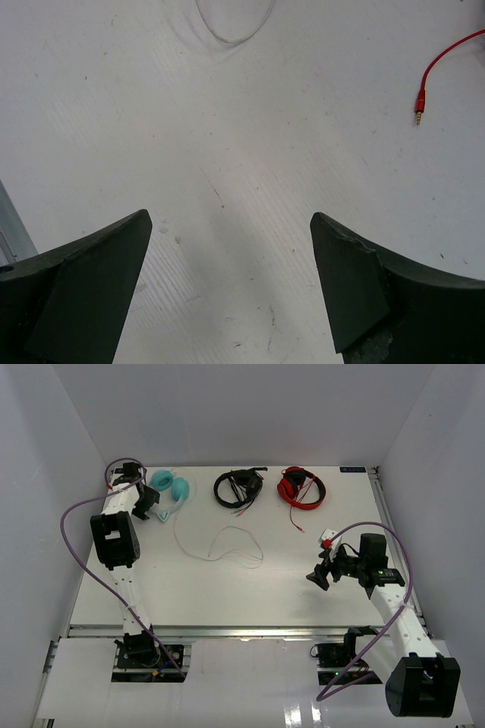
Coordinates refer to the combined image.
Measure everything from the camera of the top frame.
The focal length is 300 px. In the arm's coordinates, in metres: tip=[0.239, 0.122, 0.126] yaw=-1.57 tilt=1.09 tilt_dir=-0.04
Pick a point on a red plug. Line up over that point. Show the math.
Red plug: pixel (418, 101)
Spot straight below the gripper: (227, 231)
Error right in the picture ~ 0.181 m
Error up in the picture ~ 0.125 m
Picture right, in the arm's axes = (cos(yaw), sin(yaw)) = (cos(-1.57), sin(-1.57)) = (0.001, -1.000)
Picture up, in the arm's axes = (-sin(yaw), cos(yaw)) = (1.000, 0.001)
Move = error right * picture right + error up * picture up = 0.181 * (0.001, -1.000) + 0.125 * (1.000, 0.001) = (0.125, -0.181) m
Goal = tip + move = (0.239, 0.122) + (0.125, -0.181) = (0.364, -0.059) m
Distance to move = sqrt(0.125**2 + (-0.181)**2) = 0.220 m
Already lined up (within 0.02 m)? 0.220 >= 0.02, so no
